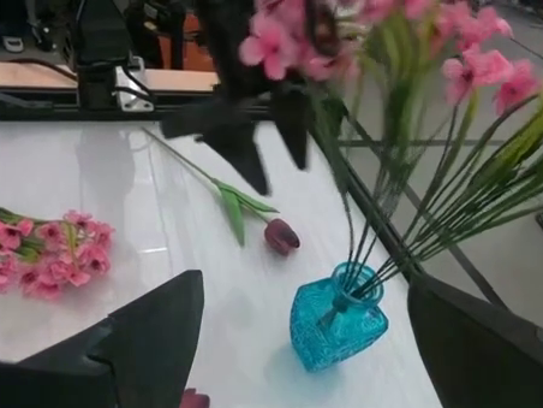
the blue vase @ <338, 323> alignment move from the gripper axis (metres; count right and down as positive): 0.048, 0.153
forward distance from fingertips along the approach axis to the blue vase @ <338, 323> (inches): 7.7
